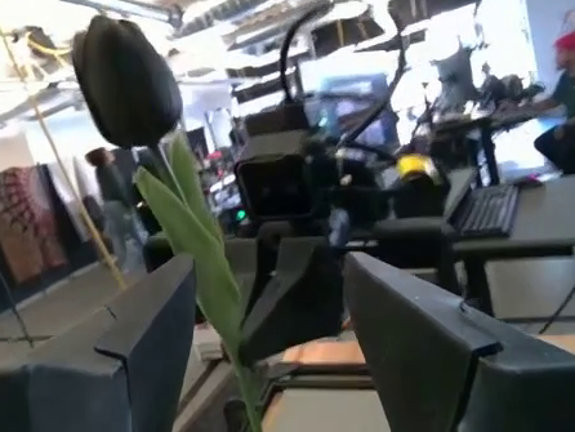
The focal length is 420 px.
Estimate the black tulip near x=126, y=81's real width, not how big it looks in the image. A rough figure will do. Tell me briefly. Close to 31 millimeters.
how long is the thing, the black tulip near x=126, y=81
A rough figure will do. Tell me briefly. About 46 millimeters.
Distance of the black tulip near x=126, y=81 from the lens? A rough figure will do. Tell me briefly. Close to 141 millimeters.
